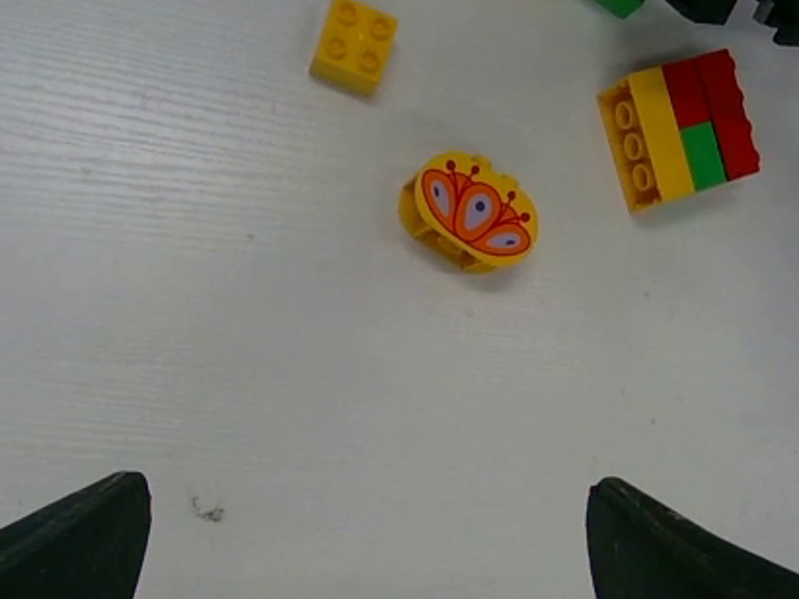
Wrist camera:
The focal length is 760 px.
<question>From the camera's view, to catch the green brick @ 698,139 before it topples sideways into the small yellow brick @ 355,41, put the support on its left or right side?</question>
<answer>left</answer>
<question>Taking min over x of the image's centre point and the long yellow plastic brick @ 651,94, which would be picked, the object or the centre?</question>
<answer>the centre</answer>
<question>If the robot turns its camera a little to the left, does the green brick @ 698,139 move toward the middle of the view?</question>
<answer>no</answer>
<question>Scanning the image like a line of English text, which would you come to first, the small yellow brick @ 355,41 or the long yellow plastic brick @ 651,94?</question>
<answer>the small yellow brick</answer>
